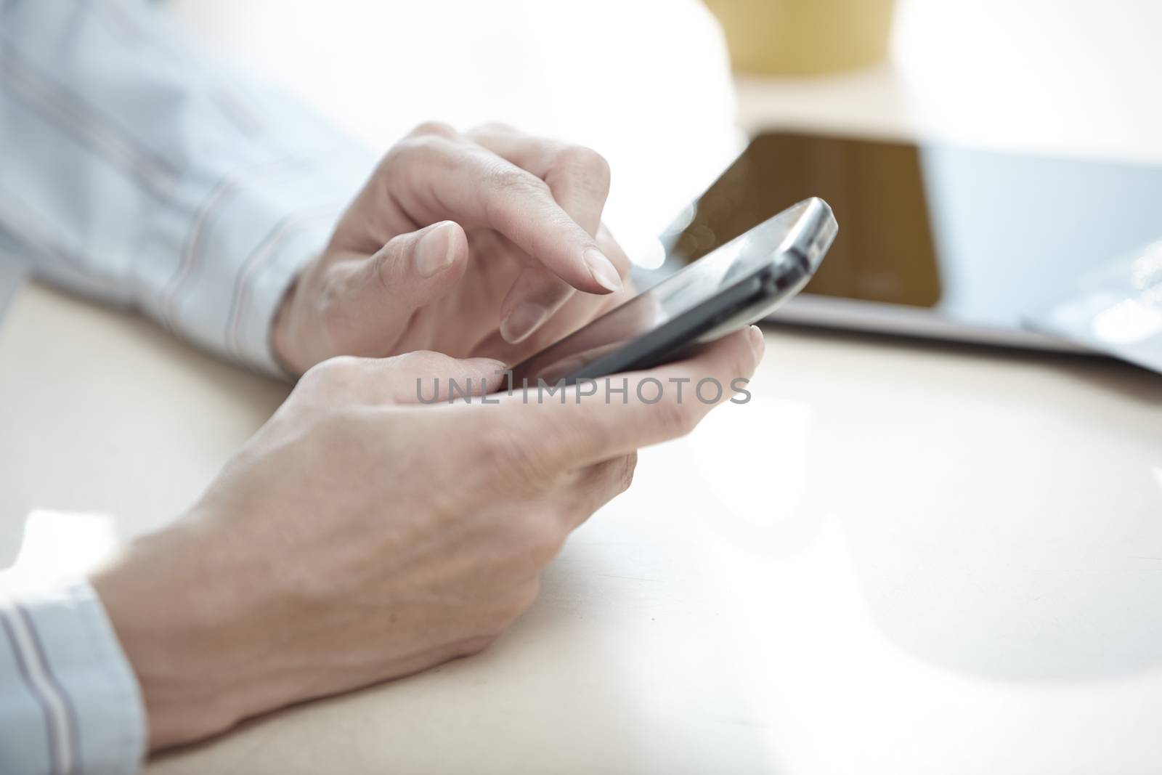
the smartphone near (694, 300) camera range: 41.6 centimeters
